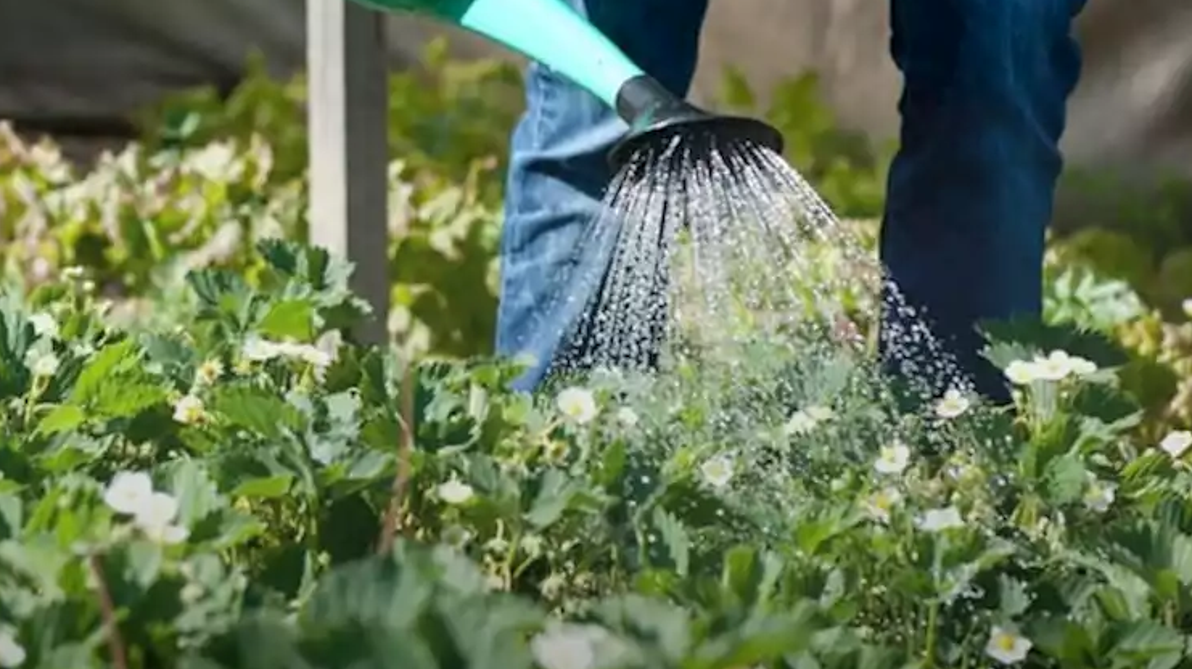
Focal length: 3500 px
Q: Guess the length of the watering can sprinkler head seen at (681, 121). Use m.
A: Roughly 0.115m at its longest.
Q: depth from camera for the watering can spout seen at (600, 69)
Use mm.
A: That's 2467mm.
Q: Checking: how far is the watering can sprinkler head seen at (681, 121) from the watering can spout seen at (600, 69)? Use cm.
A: ~12.1cm
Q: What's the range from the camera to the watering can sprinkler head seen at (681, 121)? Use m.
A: Roughly 2.361m.
